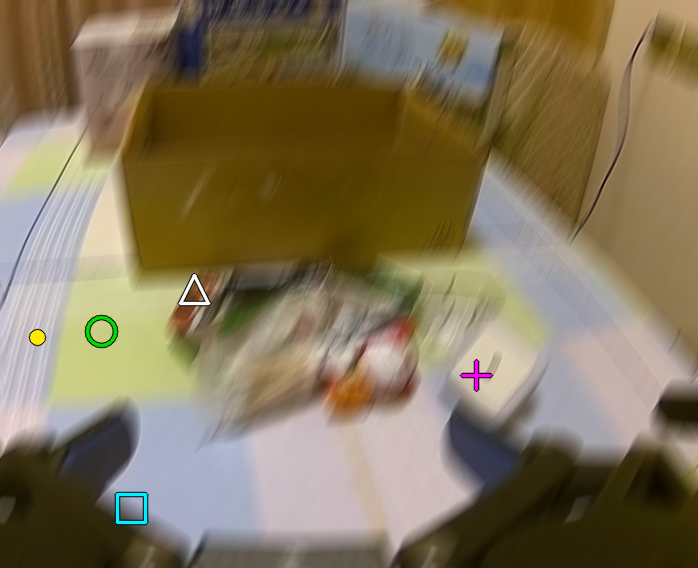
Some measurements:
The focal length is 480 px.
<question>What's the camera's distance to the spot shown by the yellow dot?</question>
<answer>0.342 m</answer>
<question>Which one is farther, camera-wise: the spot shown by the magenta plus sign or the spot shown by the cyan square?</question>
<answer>The spot shown by the magenta plus sign</answer>
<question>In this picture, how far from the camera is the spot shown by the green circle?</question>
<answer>0.361 m</answer>
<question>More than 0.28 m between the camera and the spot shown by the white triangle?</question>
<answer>Yes</answer>
